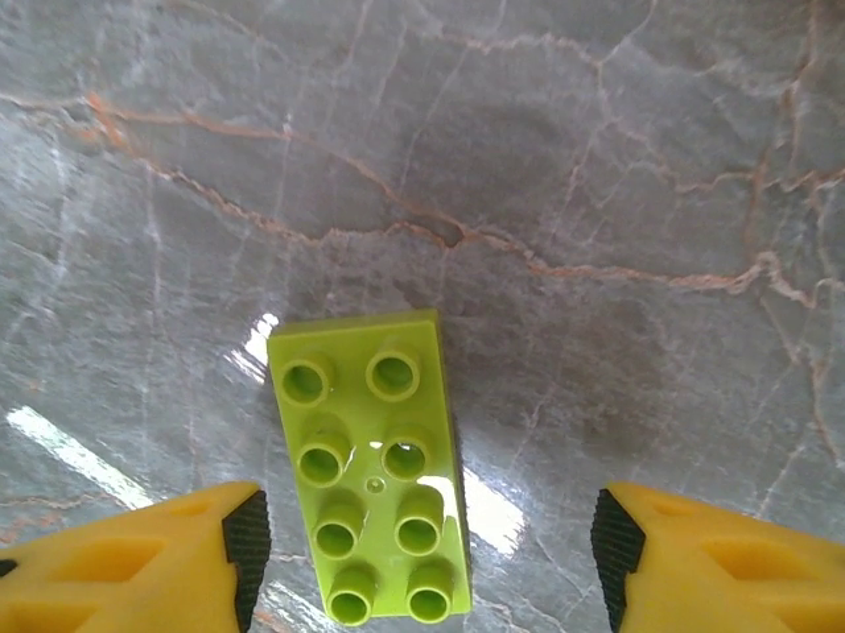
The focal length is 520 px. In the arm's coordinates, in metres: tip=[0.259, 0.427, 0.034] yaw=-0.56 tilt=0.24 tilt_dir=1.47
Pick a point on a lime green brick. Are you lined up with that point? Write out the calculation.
Lime green brick: pixel (372, 467)
Spot straight below the gripper: (432, 491)
Gap right in the picture ~ -0.011 m
Gap up in the picture ~ 0.005 m
Picture right, in the arm's axes = (cos(yaw), sin(yaw)) = (cos(-0.56), sin(-0.56)) = (0.847, -0.531)
Picture up, in the arm's axes = (-sin(yaw), cos(yaw)) = (0.531, 0.847)
Move = gap right * picture right + gap up * picture up = -0.011 * (0.847, -0.531) + 0.005 * (0.531, 0.847) = (-0.007, 0.010) m
New position = tip + move = (0.259, 0.427) + (-0.007, 0.010) = (0.252, 0.437) m
Distance to move = sqrt((-0.007)**2 + 0.010**2) = 0.012 m
Lined up (within 0.02 m)? 0.012 < 0.02, so yes
